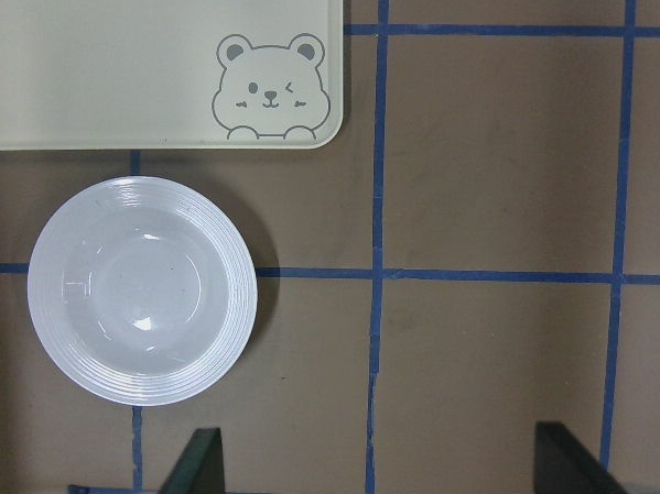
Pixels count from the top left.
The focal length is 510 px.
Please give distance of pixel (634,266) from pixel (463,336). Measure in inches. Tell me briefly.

That's roughly 7.2 inches.

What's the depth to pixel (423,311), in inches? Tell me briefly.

Pixel (423,311) sits about 20.3 inches away.

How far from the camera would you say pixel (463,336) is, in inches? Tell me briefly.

Depth: 20.3 inches.

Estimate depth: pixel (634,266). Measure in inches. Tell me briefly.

It's roughly 19.8 inches from the lens.

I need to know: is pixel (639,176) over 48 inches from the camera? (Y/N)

N

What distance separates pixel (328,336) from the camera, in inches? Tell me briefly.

Depth: 20.5 inches.

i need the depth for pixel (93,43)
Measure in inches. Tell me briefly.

Pixel (93,43) sits about 20.0 inches away.

